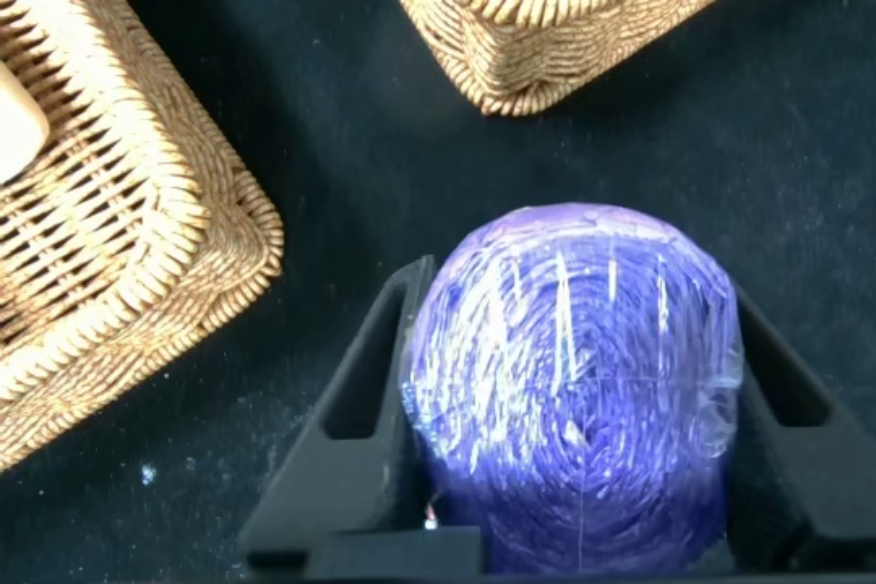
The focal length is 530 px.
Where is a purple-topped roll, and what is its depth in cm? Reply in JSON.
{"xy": [571, 378], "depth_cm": 7.0}
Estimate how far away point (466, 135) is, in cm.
19.7
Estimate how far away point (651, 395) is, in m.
0.072
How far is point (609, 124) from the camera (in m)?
0.202
